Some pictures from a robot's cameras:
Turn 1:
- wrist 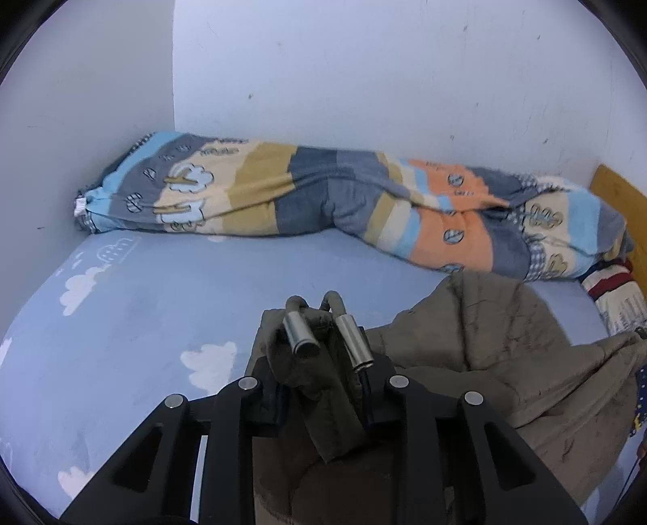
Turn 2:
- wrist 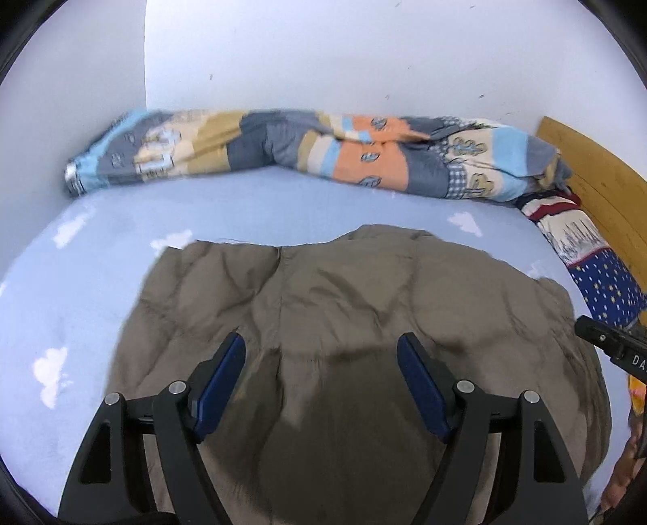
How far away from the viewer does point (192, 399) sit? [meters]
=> 0.063
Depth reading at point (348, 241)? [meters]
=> 0.180
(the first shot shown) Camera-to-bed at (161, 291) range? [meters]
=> 0.356
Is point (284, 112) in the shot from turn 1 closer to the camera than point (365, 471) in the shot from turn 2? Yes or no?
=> no
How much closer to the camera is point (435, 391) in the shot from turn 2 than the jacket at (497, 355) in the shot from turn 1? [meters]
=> 0.088
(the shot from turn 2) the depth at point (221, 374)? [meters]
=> 0.080
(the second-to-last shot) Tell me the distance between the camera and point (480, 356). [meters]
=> 0.163
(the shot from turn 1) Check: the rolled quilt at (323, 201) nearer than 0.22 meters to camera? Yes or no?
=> no
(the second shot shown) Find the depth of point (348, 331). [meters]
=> 0.146
